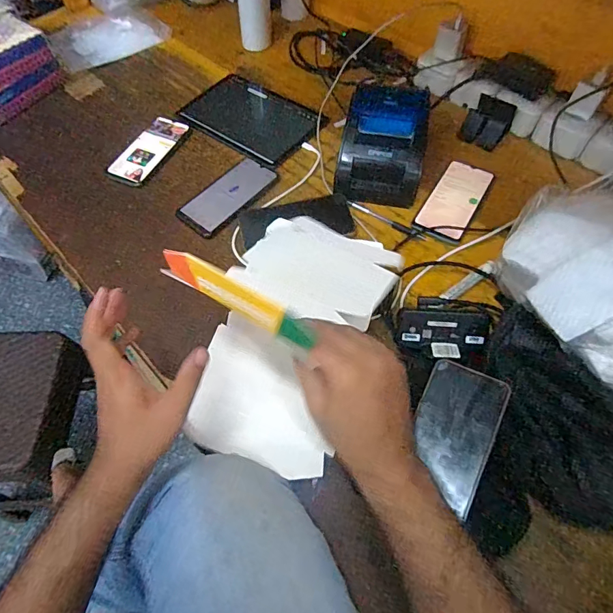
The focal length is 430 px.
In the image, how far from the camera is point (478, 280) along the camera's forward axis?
23.68 inches

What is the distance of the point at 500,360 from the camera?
0.502m

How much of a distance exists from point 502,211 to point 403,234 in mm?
153

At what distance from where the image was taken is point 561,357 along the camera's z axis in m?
0.478

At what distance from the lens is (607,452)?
18.19 inches

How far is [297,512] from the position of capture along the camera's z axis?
1.359 ft

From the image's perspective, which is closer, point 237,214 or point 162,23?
point 237,214

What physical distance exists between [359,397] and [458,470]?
0.165 meters

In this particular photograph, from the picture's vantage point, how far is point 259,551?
1.179 ft

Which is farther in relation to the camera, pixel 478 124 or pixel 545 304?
pixel 478 124

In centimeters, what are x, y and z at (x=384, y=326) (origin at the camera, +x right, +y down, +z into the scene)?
(9.9, 2.4, 57.0)

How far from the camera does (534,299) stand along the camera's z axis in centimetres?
48.5

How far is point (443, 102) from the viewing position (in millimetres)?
726

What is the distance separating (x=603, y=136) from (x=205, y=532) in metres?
0.769

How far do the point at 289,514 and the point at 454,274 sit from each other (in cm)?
37.7

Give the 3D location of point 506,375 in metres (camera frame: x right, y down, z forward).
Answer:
(0.216, 0.073, 0.497)

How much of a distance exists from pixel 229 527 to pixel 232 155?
1.867 ft

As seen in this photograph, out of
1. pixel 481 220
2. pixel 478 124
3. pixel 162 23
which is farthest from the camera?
pixel 162 23

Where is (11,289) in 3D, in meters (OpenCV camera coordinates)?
(-1.040, -0.060, 1.425)

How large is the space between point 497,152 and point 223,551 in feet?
2.302

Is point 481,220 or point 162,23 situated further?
point 162,23

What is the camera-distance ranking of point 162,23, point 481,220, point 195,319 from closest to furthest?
1. point 195,319
2. point 481,220
3. point 162,23

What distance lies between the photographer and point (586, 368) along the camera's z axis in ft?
1.533
